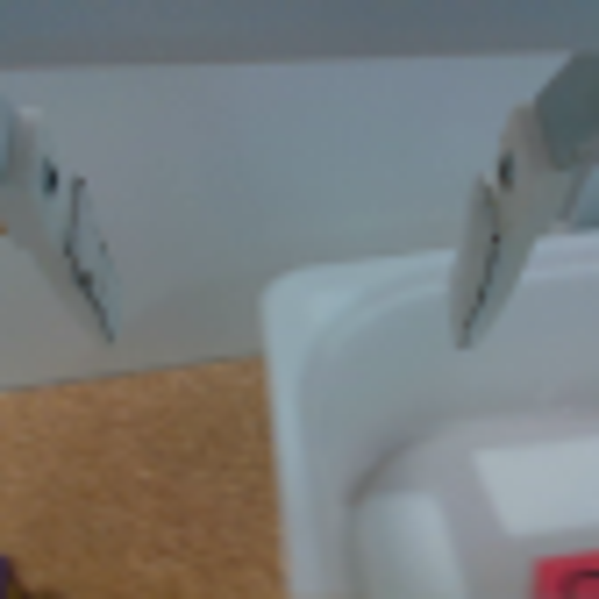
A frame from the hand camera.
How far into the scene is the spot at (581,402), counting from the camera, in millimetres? 395
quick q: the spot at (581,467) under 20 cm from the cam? No
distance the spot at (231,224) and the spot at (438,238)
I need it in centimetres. 12.2
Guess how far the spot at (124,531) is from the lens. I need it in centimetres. 37.0
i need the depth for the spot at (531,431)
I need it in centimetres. 38.6
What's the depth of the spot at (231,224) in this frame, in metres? 0.420
